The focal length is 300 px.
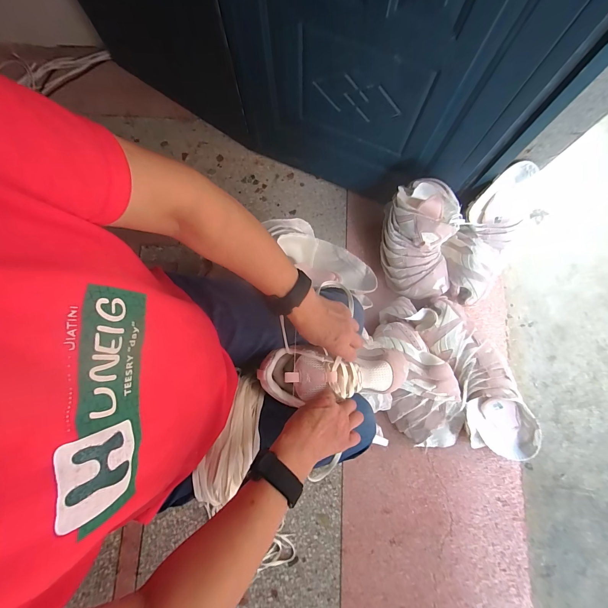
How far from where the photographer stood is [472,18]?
1.590 ft

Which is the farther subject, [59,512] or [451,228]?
[451,228]

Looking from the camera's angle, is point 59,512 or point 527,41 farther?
point 527,41

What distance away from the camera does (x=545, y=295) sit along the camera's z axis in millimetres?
1058

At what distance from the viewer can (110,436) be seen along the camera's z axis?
0.23 m

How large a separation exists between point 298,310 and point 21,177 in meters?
0.28

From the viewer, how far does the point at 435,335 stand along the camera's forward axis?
82.2cm

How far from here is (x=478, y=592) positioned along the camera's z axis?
2.798 ft

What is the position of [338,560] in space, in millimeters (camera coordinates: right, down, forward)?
(95, 697, 827)

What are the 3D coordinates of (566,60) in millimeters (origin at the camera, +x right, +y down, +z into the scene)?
(434, -402, 503)

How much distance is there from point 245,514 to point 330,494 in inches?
25.42

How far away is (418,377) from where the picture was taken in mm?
763

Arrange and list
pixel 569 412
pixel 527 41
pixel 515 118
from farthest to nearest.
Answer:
pixel 569 412
pixel 515 118
pixel 527 41

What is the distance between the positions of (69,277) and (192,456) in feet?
0.94

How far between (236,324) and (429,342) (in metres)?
0.57

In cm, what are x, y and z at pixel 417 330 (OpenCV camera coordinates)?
(31.1, 7.4, 83.6)

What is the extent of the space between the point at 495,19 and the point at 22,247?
683 millimetres

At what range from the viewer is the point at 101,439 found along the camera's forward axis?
222mm

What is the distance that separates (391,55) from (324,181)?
0.46 m

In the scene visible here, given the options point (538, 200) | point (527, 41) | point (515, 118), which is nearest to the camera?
point (527, 41)

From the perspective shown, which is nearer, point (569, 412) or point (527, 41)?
point (527, 41)

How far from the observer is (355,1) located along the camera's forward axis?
1.731 feet

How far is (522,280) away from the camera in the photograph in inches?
40.78
